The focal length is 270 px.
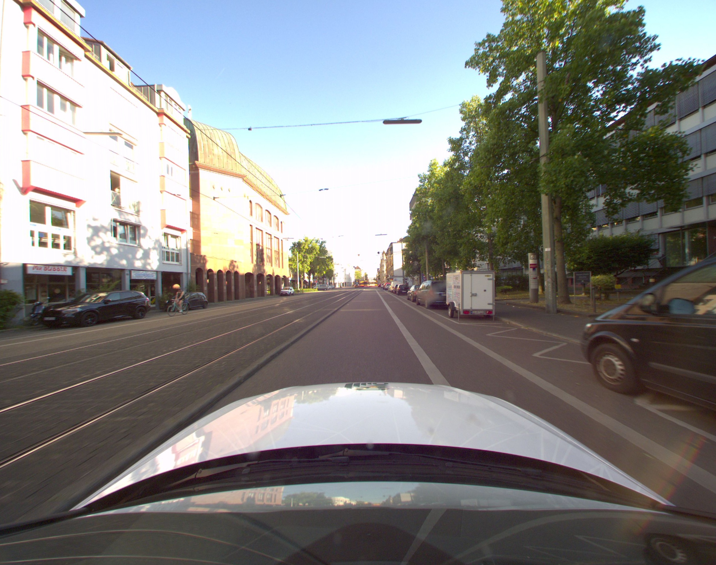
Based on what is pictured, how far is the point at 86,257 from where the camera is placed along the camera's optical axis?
15920mm

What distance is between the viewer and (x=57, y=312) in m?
12.7

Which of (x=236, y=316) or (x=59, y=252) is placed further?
(x=59, y=252)

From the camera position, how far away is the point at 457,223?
887 inches

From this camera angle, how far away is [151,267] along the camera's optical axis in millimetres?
20641

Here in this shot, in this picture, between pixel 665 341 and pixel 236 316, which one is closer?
pixel 665 341

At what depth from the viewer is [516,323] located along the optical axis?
32.2ft

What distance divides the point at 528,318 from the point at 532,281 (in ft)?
18.1

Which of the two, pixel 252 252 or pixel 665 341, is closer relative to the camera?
pixel 665 341

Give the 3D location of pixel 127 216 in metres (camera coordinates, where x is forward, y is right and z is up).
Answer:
(18.68, -16.43, 4.40)

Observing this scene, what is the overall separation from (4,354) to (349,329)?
30.7ft

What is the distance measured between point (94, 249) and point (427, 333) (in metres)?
20.4

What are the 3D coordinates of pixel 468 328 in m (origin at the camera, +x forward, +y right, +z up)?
(9.13, 3.60, -1.59)

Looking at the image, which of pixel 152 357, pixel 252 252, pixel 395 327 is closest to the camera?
pixel 152 357

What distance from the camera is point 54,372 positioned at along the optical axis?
504 cm

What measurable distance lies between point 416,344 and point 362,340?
1537 millimetres

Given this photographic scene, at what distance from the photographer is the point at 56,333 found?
1159 cm

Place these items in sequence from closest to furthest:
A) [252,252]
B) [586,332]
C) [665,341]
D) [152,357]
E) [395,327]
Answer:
[665,341] < [586,332] < [152,357] < [395,327] < [252,252]

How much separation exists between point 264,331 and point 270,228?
3996cm

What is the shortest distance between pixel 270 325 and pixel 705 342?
1015 centimetres

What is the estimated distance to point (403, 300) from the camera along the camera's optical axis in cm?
2536

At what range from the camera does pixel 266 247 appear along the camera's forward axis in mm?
43935

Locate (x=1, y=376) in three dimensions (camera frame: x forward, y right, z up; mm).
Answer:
(4782, -6450, -1689)
